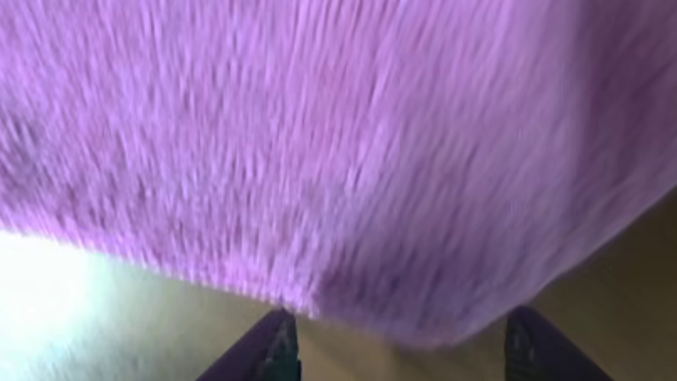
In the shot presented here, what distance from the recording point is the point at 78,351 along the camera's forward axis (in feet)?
0.456

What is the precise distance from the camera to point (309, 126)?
129mm

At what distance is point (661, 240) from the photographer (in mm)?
137

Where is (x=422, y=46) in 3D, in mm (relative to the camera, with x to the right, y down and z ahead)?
(20, -34, 126)

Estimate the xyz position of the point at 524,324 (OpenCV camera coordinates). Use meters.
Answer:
(0.029, 0.021, 0.085)

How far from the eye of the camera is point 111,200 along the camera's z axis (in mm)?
131

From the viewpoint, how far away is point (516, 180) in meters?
0.132

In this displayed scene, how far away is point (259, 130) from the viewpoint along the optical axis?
0.422ft

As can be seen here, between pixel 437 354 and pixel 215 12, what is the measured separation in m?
0.100

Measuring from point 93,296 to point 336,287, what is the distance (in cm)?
5.7

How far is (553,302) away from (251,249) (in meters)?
0.078

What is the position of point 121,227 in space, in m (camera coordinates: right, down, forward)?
(-0.049, 0.008, 0.132)

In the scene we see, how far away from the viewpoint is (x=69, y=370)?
14.0 cm

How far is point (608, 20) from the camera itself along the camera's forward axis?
12.6cm

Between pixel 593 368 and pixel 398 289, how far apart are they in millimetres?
70

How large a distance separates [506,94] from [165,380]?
108 mm

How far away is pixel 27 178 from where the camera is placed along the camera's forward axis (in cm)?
12.9

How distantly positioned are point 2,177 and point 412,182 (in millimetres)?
93
